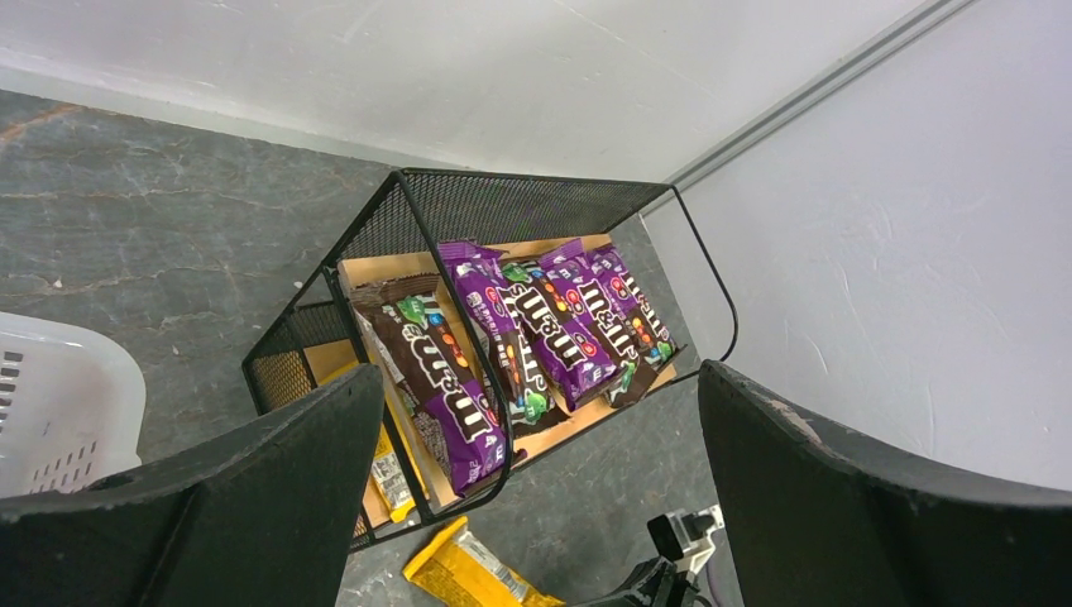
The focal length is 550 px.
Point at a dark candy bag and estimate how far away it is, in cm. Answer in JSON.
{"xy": [470, 259], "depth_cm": 34.6}
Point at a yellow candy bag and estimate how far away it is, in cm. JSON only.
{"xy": [455, 568], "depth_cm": 43.0}
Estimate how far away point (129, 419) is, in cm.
26.5
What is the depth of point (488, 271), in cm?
35.3
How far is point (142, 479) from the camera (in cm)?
7.4
